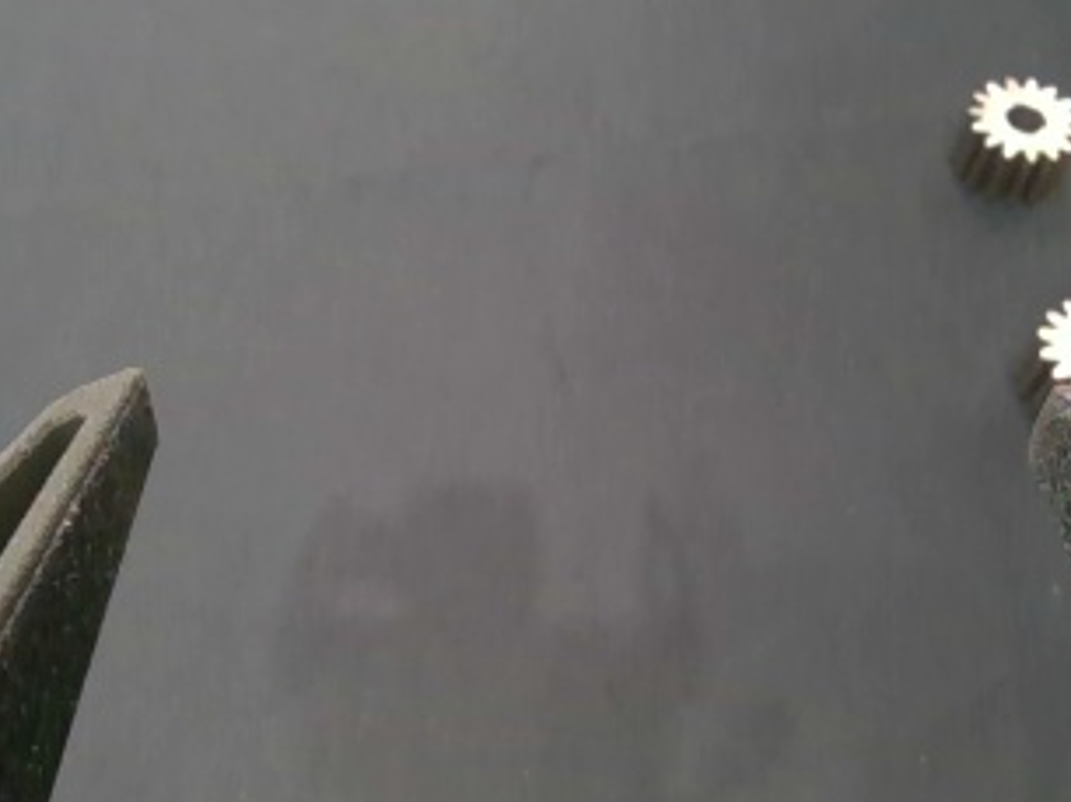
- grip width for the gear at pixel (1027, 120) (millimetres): 38
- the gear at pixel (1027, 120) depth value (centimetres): 43.2
